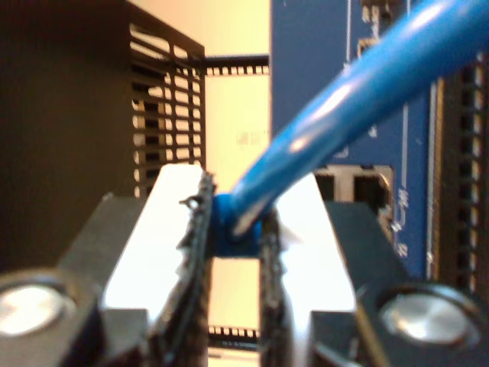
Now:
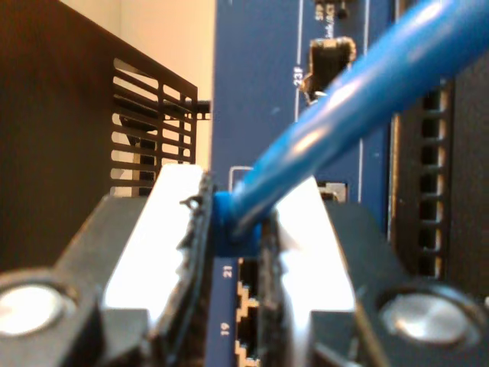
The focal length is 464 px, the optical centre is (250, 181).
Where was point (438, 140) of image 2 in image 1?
[474, 132]
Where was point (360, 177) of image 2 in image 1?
[402, 160]
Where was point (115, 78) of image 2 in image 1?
[131, 43]
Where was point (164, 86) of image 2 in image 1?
[174, 46]
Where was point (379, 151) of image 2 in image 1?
[419, 138]
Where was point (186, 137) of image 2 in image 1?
[195, 98]
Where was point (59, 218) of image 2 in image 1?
[91, 184]
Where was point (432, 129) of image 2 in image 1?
[469, 122]
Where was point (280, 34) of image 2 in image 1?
[330, 33]
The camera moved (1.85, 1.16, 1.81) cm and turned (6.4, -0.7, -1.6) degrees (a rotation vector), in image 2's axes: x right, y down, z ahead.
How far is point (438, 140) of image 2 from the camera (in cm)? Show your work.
In image 1: (474, 132)
Lens distortion: small
Without the rotation = (474, 132) rotated by (-6.4, 0.7, 1.6) degrees = (481, 190)
Parallax in y = 190 - 140 = 50 px
Pixels from centre = 190 - 181 = 9 px
Depth = (focal length * move down - pixels from centre * move ahead) / parallax = (464 * 1.16 - 9 * 1.81) / 50 = (538.24 - 16.29) / 50 = 521.95 / 50 = 10.4 cm
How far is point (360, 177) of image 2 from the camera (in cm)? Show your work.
In image 1: (402, 160)
Lens distortion: small
Without the rotation = (402, 160) rotated by (-6.4, 0.7, 1.6) degrees = (408, 216)
Parallax in x = 408 - 360 = 48 px
Pixels from centre = 408 - 250 = 158 px
Depth = (focal length * move right - pixels from centre * move ahead) / parallax = (464 * 1.85 - 158 * 1.81) / 48 = (858.4 - 285.98) / 48 = 572.42 / 48 = 11.9 cm
